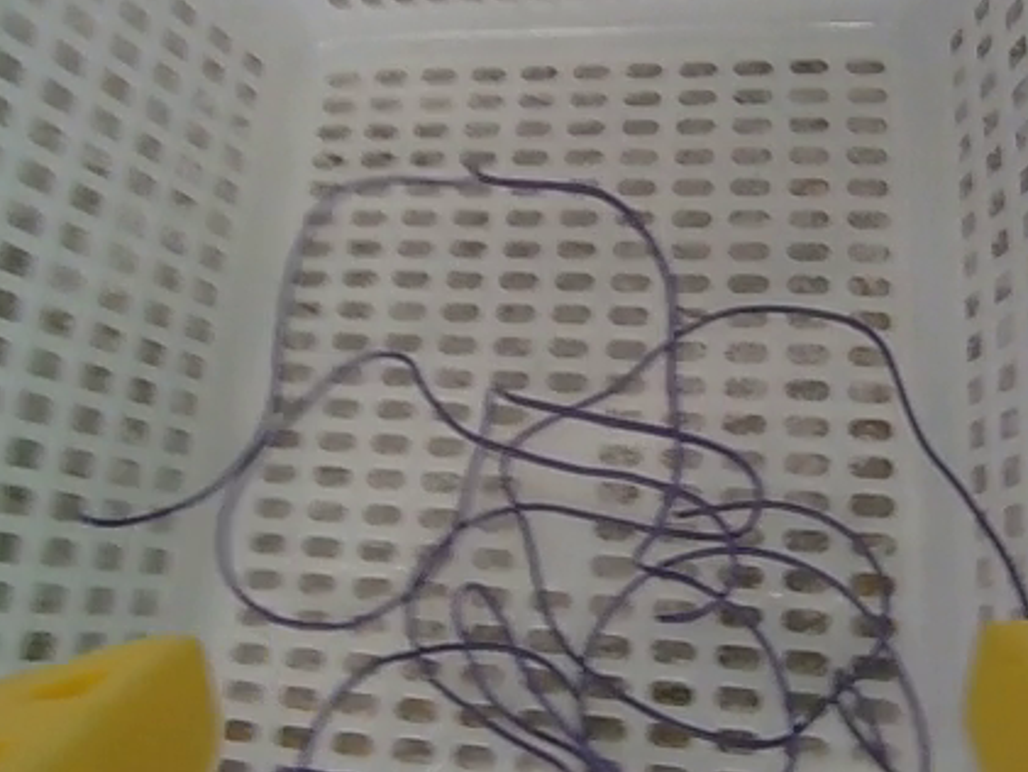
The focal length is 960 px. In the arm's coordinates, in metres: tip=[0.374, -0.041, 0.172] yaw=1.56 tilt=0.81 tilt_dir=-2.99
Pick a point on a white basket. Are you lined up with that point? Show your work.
White basket: pixel (909, 13)
Spot straight below the gripper: (694, 669)
Gap right in the image ≈ 0.070 m
Gap up in the image ≈ 0.169 m
Image right, in the arm's axes = (cos(yaw), sin(yaw)) = (cos(1.56), sin(1.56)) = (0.011, 1.000)
Image up, in the arm's axes = (-sin(yaw), cos(yaw)) = (-1.000, 0.011)
Move = gap right × image right + gap up × image up = 0.070 × (0.011, 1.000) + 0.169 × (-1.000, 0.011) = (-0.168, 0.072) m
New position = tip + move = (0.374, -0.041) + (-0.168, 0.072) = (0.206, 0.031) m
Length of the move = √((-0.168)² + 0.072²) = 0.183 m
Lined up (within 0.02 m)? 0.183 ≥ 0.02, so no
